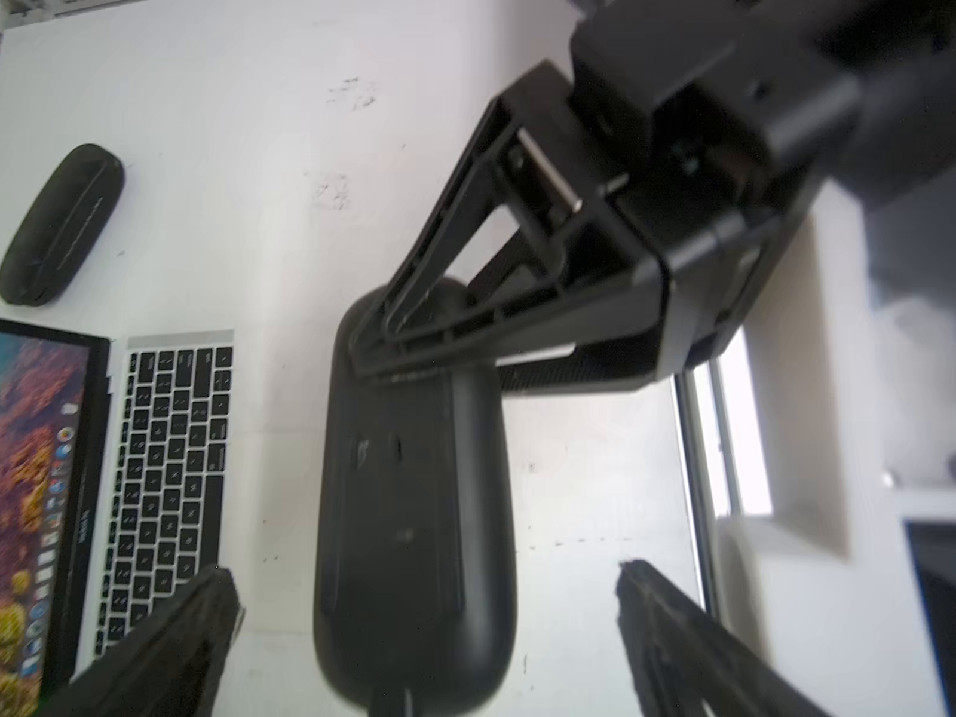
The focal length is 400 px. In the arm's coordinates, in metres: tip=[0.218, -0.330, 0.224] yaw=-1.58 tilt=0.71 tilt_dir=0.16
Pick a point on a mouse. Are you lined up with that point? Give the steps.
Mouse: at (413, 496)
Spot straight below the gripper: (429, 578)
Error right in the image ≈ -0.005 m
Error up in the image ≈ 0.017 m
Image right, in the arm's axes = (cos(yaw), sin(yaw)) = (cos(-1.58), sin(-1.58)) = (-0.009, -1.000)
Image up, in the arm's axes = (-sin(yaw), cos(yaw)) = (1.000, -0.009)
Move = error right · image right + error up · image up = -0.005 · (-0.009, -1.000) + 0.017 · (1.000, -0.009) = (0.017, 0.005) m
Goal = tip + move = (0.218, -0.330) + (0.017, 0.005) = (0.235, -0.325) m
Distance to move = √(0.017² + 0.005²) = 0.018 m
Lined up (within 0.02 m)? 0.018 < 0.02, so yes
